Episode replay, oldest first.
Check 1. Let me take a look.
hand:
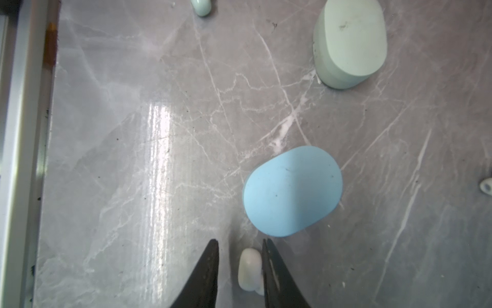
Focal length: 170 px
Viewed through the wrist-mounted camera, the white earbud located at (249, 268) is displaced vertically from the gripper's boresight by 1.8 cm down.
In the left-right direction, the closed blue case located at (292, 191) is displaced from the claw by 3.0 cm right.
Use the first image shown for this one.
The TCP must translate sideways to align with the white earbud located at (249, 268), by 0.6 cm right.
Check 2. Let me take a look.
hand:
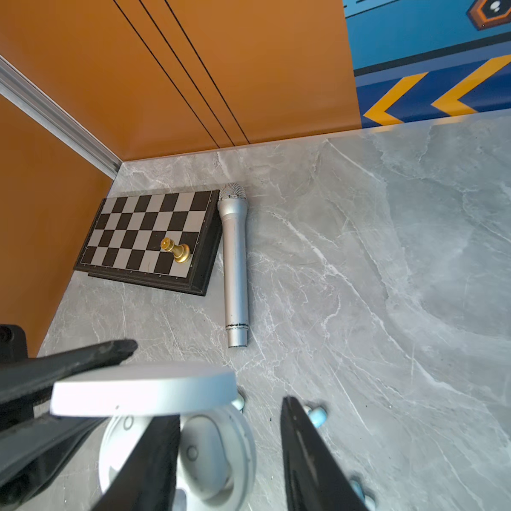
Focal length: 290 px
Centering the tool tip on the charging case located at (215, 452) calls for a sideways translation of 0.3 cm left.
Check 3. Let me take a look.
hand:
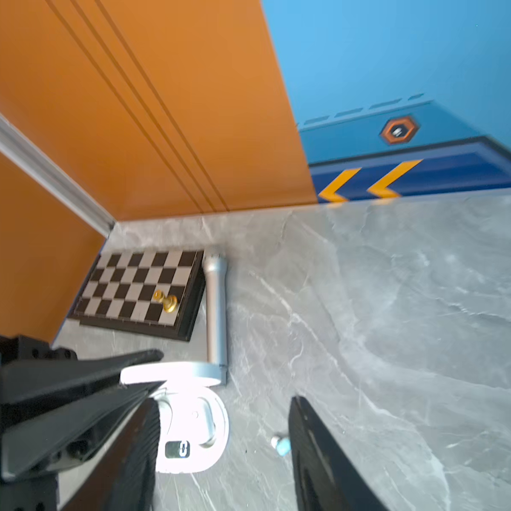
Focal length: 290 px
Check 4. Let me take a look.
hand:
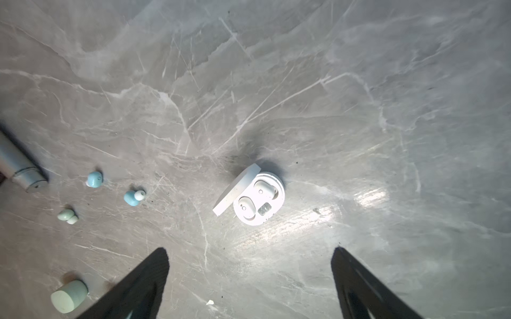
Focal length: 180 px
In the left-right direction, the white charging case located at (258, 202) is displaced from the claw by 1.0 cm right.
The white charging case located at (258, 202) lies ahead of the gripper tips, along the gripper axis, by 7.7 cm.
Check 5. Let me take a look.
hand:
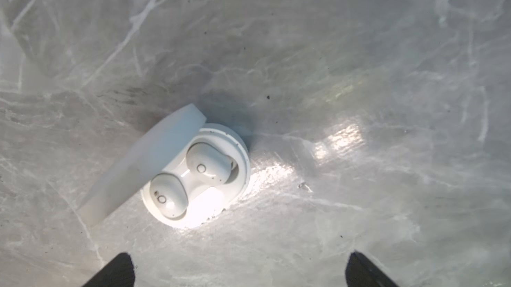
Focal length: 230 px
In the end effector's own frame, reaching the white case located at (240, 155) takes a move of 0.2 cm right, 3.1 cm up and 2.7 cm forward.
